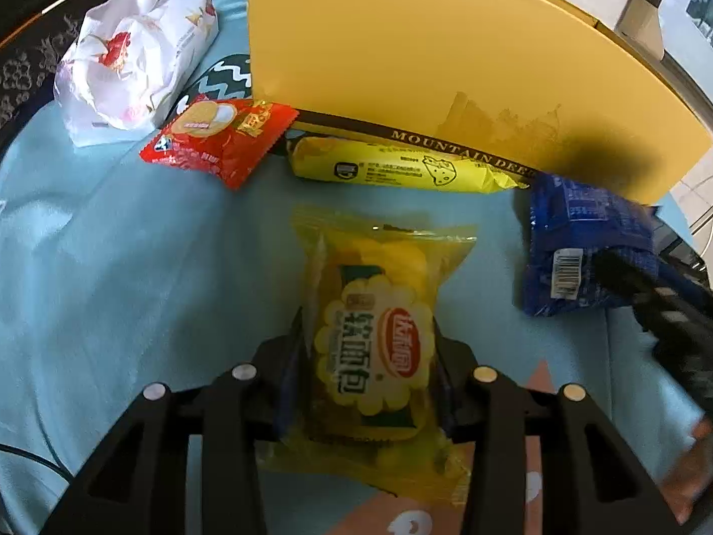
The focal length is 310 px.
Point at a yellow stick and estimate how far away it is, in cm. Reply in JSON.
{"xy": [401, 166], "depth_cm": 15.3}
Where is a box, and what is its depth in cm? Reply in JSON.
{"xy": [437, 69], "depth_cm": 13.3}
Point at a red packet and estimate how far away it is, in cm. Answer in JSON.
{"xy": [217, 138], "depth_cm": 14.0}
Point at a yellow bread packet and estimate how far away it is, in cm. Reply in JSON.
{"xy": [376, 320], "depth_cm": 8.2}
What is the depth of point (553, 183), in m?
0.150
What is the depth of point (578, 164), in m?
0.161
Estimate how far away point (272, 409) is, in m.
0.064
